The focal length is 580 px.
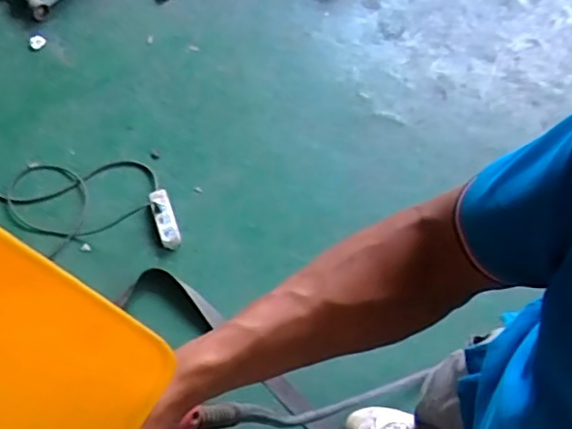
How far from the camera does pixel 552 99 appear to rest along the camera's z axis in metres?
1.875

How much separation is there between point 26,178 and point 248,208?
2.252 ft

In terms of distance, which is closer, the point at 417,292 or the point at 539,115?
the point at 417,292

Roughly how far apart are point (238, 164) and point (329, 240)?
36.1cm

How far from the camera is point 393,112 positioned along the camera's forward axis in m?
1.852

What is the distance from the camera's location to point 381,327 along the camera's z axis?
438 mm

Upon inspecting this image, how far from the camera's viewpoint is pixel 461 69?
187.5 cm

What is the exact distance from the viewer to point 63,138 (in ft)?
5.913

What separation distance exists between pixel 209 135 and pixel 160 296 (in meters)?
0.529

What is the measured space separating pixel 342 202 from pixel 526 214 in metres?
1.360

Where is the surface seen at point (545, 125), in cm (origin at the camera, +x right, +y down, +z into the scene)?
(80.3, -27.6, 184.6)

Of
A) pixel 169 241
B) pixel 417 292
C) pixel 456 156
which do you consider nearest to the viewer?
pixel 417 292

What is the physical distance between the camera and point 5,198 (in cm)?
172.6

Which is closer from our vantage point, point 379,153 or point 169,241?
point 169,241

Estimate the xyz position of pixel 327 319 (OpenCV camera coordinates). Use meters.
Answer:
(0.029, 0.075, 0.419)

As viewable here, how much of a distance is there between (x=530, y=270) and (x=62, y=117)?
5.669 feet

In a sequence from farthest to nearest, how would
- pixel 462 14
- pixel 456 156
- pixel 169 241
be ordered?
pixel 462 14
pixel 456 156
pixel 169 241

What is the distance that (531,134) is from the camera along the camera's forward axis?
183.0 cm

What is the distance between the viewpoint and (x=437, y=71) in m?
1.885

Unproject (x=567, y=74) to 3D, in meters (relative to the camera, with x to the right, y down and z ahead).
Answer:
(0.900, -0.445, 1.913)

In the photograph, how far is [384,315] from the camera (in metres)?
0.433

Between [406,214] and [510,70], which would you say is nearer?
[406,214]

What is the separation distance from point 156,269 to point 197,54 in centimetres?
75.0
